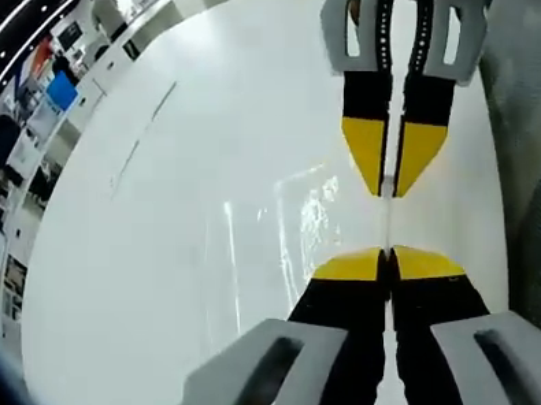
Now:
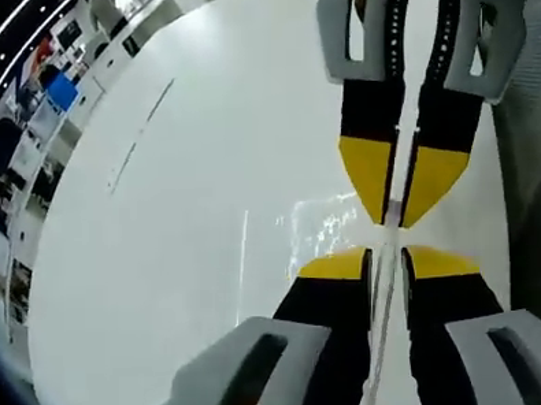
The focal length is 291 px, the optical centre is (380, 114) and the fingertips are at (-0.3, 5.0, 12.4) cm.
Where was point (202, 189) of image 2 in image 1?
[205, 184]
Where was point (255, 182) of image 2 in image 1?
[258, 175]
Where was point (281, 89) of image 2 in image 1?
[284, 89]
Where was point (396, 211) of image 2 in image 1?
[390, 182]
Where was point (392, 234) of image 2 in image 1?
[388, 204]
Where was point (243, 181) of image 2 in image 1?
[246, 175]
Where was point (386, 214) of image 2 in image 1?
[382, 186]
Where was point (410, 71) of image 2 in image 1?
[396, 65]
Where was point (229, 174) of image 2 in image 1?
[232, 169]
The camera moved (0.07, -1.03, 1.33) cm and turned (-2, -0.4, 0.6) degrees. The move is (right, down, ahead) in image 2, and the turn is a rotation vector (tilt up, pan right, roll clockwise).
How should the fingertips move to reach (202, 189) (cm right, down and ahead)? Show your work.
In image 1: (205, 184)
Lens distortion: noticeable, but triangulation still works here
With the camera's turn undone = (205, 184) rotated by (2, 0.4, -0.6) degrees = (210, 175)
Parallax in y = 175 - 189 = -14 px
Pixels from centre = 175 - 114 = 61 px
Depth = (focal length * move down - pixels from centre * move ahead) / parallax = (291 * (-1.03) - 61 * 1.33) / (-14) = (-299.73 - 81.13) / (-14) = -380.86 / (-14) = 27.2 cm
Right of the camera: about -19.8 cm
Down from the camera: about 8.3 cm
Offset = (right, down, depth) - fingertips = (-19.8, 8.3, 27.2) - (-0.3, 5.0, 12.4) = (-19.5, 3.3, 14.8) cm
Between the fingers? no
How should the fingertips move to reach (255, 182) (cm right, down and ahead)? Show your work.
In image 1: (258, 175)
Lens distortion: too large to triangulate
Depth: about 26.2 cm
Right of the camera: about -12.2 cm
Down from the camera: about 6.7 cm
Offset = (right, down, depth) - fingertips = (-12.2, 6.7, 26.2) - (-0.3, 5.0, 12.4) = (-11.9, 1.7, 13.8) cm
Between the fingers? no
